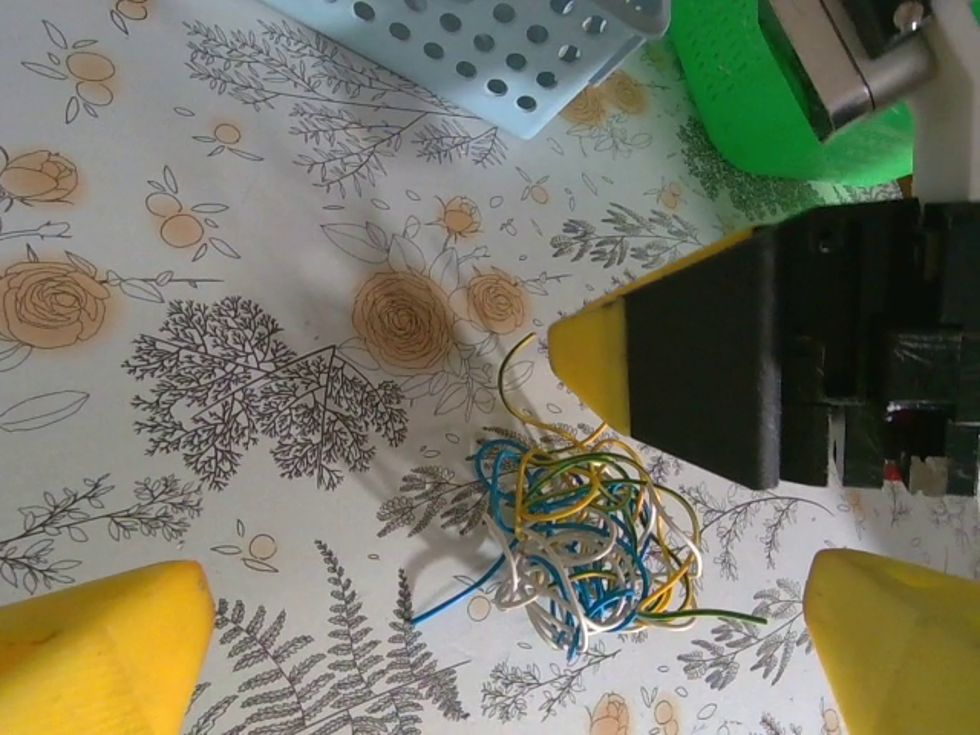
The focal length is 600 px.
Q1. Panning which way, left or right, would carry the green basket at <757, 123> out of view before it ever reaches the centre?
A1. Left.

Q2. If a spotlight crossed the photo starting at the left edge, would it light the green basket at <757, 123> before or after lighting the centre?
A2. After.

